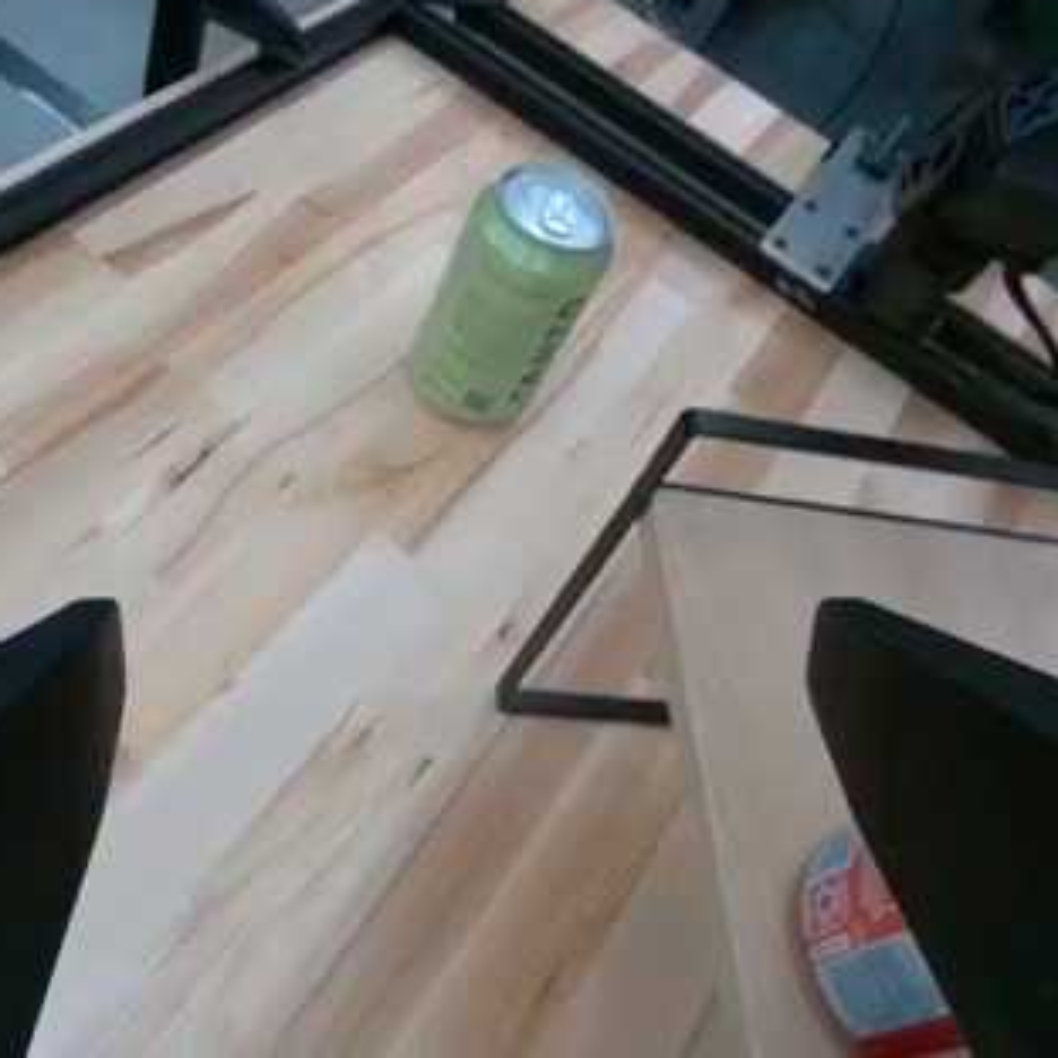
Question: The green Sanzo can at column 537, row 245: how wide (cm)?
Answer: 6.3 cm.

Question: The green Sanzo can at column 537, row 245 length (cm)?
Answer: 13.0 cm.

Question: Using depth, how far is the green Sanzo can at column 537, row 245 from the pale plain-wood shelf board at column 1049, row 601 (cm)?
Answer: 23.2 cm.

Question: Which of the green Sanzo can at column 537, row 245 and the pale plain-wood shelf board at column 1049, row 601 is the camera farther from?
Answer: The green Sanzo can.

